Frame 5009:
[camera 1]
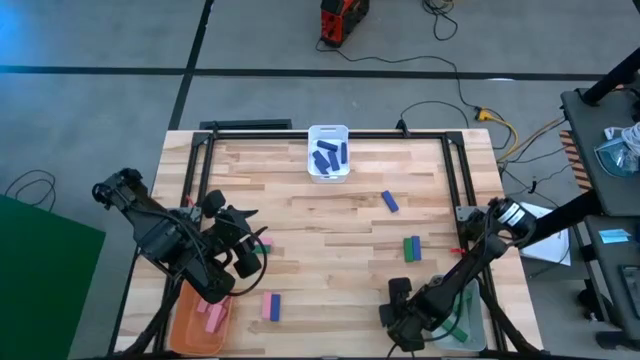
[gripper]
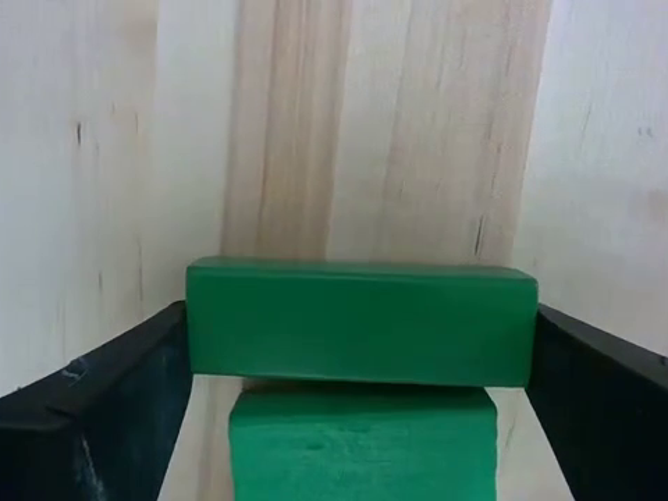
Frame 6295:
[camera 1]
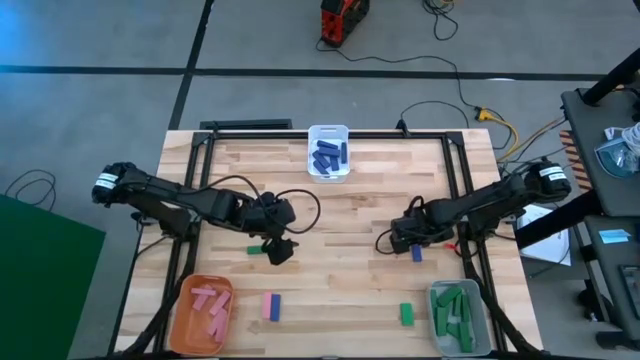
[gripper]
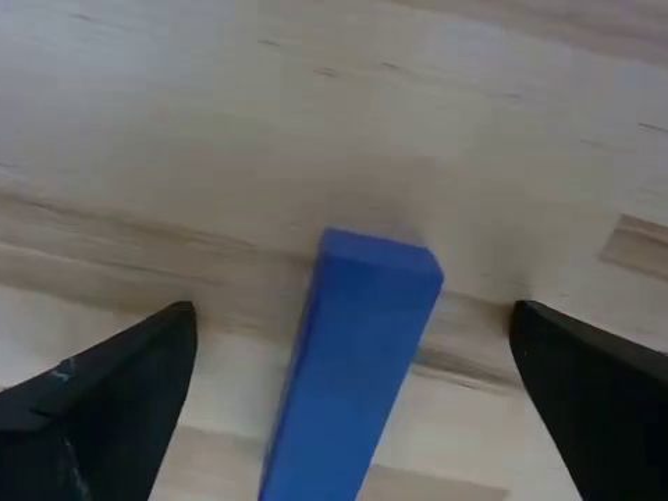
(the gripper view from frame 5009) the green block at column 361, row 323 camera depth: 8.3 centimeters
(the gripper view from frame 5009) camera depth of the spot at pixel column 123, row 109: 8.0 centimeters
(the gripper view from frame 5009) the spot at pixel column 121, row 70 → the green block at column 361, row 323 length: 6.3 centimeters
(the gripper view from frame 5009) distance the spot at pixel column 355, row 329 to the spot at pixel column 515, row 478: 5.3 centimeters
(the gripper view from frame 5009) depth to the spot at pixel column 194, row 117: 8.1 centimeters
